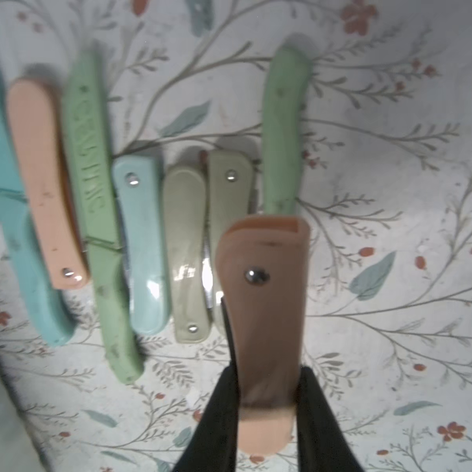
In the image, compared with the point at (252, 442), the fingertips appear higher.
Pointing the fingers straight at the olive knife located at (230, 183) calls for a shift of 21 mm to the left and 50 mm up.
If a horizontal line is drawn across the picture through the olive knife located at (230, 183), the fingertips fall below it.
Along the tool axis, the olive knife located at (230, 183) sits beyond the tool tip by 61 mm.
